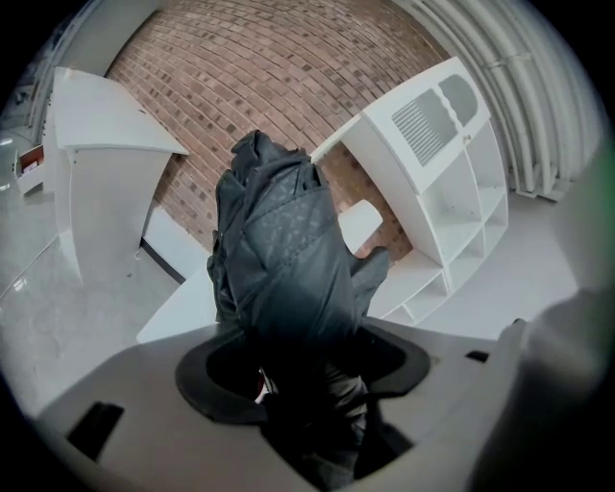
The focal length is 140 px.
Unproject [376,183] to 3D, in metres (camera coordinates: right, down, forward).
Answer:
(0.315, -0.283, 0.595)

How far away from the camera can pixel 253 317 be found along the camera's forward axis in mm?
83

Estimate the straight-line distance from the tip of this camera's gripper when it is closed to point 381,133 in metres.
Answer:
0.452

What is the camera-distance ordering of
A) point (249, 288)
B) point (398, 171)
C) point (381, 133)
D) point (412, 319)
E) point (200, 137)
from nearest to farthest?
point (249, 288) < point (381, 133) < point (398, 171) < point (200, 137) < point (412, 319)

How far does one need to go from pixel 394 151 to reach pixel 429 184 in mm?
161

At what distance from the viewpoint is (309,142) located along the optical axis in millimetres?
590

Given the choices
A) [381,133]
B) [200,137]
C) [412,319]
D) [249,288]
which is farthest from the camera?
[412,319]

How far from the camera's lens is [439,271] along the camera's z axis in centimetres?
53.2

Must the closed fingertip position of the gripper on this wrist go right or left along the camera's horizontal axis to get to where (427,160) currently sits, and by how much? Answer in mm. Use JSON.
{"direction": "right", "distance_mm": 364}

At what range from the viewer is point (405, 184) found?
40.0 cm

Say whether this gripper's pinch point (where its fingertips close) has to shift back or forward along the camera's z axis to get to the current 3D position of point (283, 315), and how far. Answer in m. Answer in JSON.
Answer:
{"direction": "back", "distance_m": 0.030}

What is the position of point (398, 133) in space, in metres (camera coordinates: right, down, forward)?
(0.256, -0.314, 0.307)

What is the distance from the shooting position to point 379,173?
50.3cm

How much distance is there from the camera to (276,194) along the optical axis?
8.2 centimetres

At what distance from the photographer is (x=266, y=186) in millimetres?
82

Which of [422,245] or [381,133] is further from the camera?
[422,245]

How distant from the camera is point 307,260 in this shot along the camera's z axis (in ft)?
0.270

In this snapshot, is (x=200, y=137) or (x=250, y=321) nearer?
(x=250, y=321)

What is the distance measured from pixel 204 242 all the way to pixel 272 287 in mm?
903

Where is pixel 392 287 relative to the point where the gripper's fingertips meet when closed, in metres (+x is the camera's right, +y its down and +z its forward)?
(0.441, 0.170, 0.574)

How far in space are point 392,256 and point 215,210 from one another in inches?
41.90

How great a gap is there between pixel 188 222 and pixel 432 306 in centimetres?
150.7

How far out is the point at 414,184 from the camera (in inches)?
14.33

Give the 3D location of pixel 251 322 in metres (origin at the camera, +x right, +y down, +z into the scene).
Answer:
(-0.035, 0.049, 0.083)

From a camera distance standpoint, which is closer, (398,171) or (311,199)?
(311,199)

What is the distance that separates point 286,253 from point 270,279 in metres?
0.017

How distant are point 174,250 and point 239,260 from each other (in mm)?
1043
